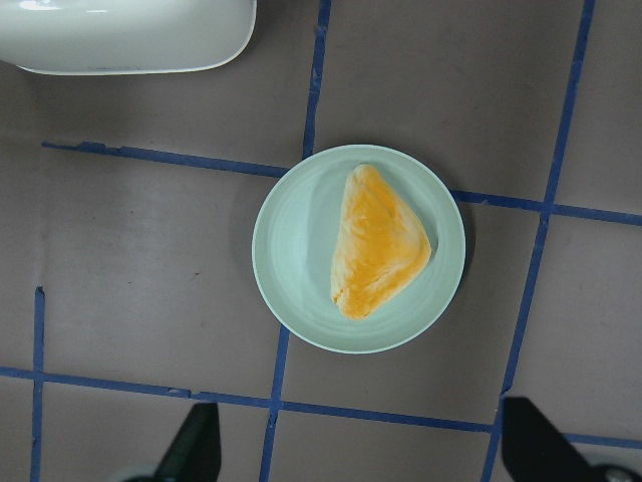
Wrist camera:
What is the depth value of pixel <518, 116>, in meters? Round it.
0.44 meters
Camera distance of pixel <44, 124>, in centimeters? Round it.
44 centimeters
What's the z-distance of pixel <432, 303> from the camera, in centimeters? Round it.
46 centimeters
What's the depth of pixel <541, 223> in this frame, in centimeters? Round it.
46 centimeters
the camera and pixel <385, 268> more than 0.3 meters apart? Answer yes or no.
yes
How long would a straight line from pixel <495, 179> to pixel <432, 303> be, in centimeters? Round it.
13 centimeters
